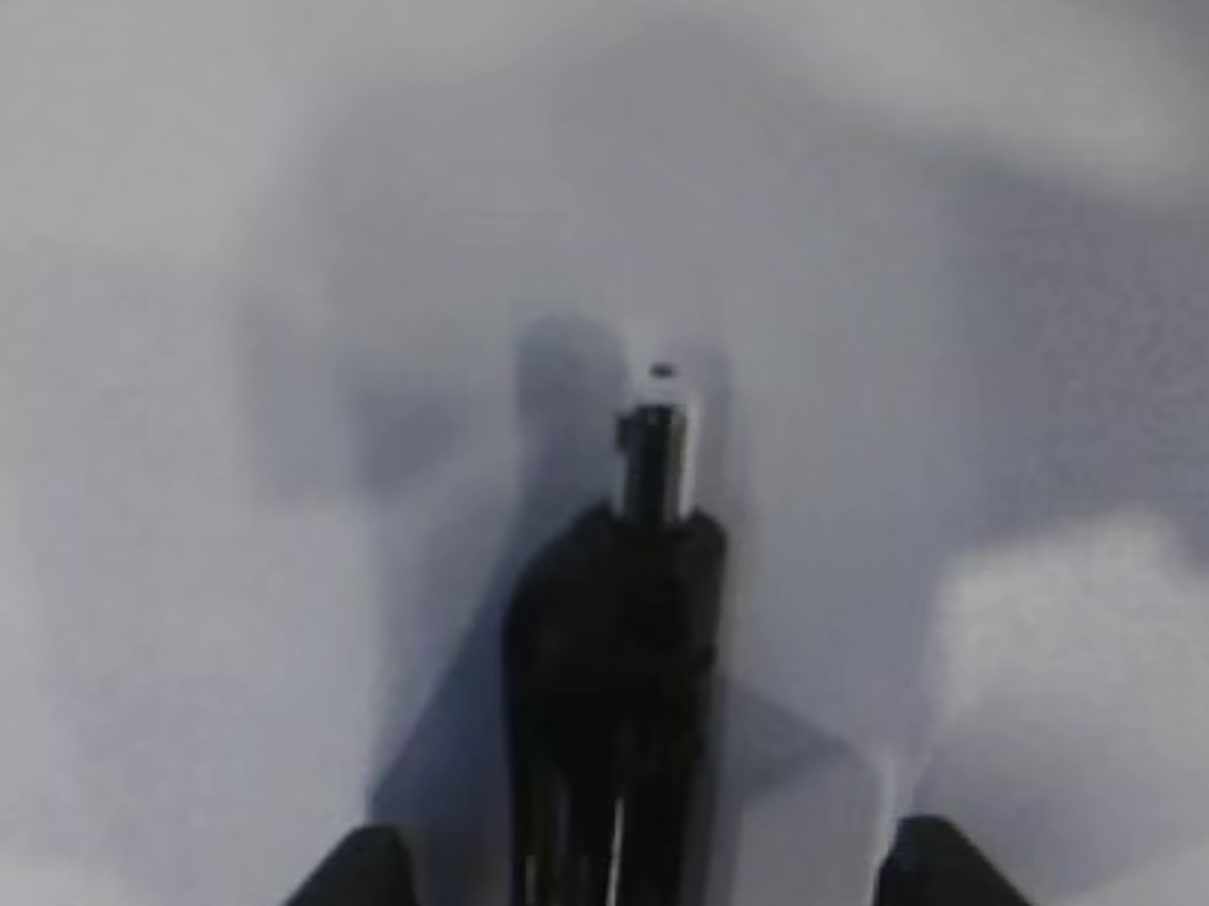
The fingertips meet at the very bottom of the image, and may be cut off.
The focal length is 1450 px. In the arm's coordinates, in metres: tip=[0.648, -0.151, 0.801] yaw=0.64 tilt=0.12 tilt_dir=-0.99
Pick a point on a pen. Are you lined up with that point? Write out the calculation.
Pen: pixel (610, 625)
Spot straight below the gripper: (638, 867)
Error right in the image ≈ -0.003 m
Error up in the image ≈ 0.028 m
Image right, in the arm's axes = (cos(yaw), sin(yaw)) = (cos(0.64), sin(0.64)) = (0.802, 0.597)
Image up, in the arm's axes = (-sin(yaw), cos(yaw)) = (-0.597, 0.802)
Move = error right · image right + error up · image up = -0.003 · (0.802, 0.597) + 0.028 · (-0.597, 0.802) = (-0.019, 0.021) m
Target = tip + move = (0.648, -0.151) + (-0.019, 0.021) = (0.629, -0.130) m
Distance to move = √((-0.019)² + 0.021²) = 0.028 m
Lined up (within 0.02 m)? 0.028 ≥ 0.02, so no
